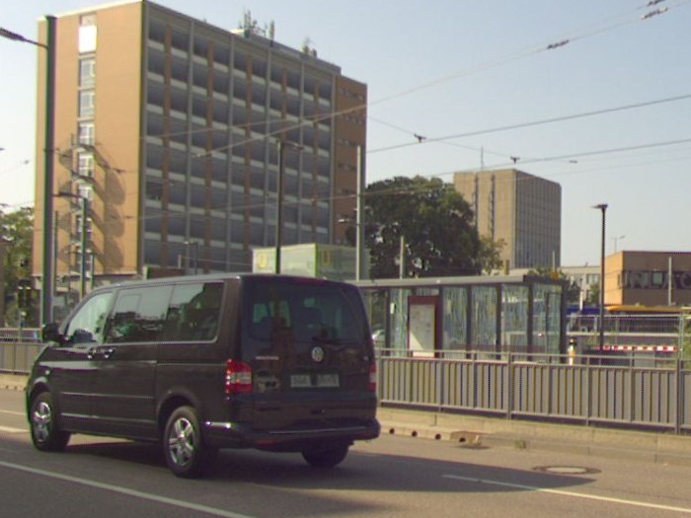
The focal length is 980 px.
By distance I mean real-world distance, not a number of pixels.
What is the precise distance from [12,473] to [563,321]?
18920 mm

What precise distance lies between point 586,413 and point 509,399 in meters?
1.35

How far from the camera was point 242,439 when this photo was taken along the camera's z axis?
8.83 metres

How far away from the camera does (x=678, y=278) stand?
241ft

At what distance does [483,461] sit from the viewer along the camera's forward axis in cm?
1171

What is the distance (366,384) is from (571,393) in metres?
4.99

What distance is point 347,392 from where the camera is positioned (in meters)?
8.97

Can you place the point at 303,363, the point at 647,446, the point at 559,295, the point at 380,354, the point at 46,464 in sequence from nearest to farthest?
the point at 303,363 < the point at 380,354 < the point at 46,464 < the point at 647,446 < the point at 559,295

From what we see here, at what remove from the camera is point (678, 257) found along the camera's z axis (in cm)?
7356

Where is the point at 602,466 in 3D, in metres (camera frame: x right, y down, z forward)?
(3.04, 2.38, 11.24)

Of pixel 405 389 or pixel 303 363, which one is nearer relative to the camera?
pixel 303 363

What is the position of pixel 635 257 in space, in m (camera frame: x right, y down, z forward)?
(22.42, -0.20, 73.92)

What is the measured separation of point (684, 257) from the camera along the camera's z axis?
73.5 meters

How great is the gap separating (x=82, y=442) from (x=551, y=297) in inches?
679

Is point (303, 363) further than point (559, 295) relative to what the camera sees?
No

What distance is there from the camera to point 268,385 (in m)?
8.70

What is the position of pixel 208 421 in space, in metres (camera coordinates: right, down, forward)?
(-1.23, 1.48, 9.44)

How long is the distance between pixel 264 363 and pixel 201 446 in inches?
44.1

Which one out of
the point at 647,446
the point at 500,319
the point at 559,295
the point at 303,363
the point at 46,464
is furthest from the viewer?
the point at 559,295

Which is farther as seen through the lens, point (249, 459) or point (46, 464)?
point (46, 464)

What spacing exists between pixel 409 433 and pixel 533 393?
4875 mm

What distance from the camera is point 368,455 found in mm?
9245

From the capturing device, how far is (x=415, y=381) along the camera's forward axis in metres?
9.71
